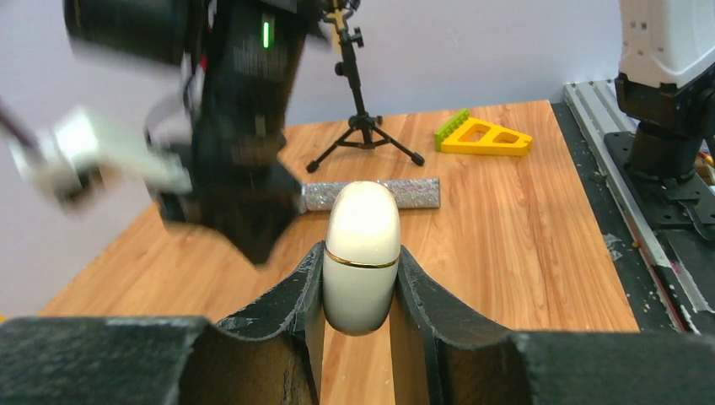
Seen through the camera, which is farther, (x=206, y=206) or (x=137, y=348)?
(x=206, y=206)

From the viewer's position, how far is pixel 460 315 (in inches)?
3.15

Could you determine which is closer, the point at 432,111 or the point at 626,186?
the point at 626,186

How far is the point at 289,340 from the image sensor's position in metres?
0.063

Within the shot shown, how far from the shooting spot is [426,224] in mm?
470

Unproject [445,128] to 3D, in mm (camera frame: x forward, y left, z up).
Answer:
(596, -133, 126)

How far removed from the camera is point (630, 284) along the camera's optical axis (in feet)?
1.195

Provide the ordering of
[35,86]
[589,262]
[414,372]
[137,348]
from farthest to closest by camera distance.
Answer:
[35,86], [589,262], [414,372], [137,348]

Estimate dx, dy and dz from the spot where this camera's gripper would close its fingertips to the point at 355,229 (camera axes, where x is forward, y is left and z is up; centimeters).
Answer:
(-4.7, 0.1, 1.1)

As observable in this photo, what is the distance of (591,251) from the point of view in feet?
1.254

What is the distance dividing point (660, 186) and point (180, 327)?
20.98 inches

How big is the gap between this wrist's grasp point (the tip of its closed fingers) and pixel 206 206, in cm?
14.2

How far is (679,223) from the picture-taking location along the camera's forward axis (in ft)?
1.243

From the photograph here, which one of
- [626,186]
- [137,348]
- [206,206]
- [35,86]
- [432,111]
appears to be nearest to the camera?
[137,348]

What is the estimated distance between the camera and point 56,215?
515 mm

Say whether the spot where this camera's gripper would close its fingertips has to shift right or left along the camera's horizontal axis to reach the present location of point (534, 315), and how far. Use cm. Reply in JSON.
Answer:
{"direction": "right", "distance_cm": 16.1}

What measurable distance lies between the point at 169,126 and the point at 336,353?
58.9cm

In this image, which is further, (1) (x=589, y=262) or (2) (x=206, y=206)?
(1) (x=589, y=262)

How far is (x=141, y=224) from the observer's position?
2.025ft

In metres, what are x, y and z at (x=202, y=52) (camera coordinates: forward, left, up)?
(0.217, 0.097, 0.092)

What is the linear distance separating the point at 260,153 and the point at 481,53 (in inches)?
23.31

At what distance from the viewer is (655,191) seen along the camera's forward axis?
16.42 inches

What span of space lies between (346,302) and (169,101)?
0.756 m

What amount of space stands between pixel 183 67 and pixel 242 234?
0.130 metres

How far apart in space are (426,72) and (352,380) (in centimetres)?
60.1

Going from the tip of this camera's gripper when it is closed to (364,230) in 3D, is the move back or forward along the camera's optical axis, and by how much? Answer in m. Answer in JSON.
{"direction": "back", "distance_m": 0.047}

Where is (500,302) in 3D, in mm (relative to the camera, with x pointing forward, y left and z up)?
(358, -134, -95)
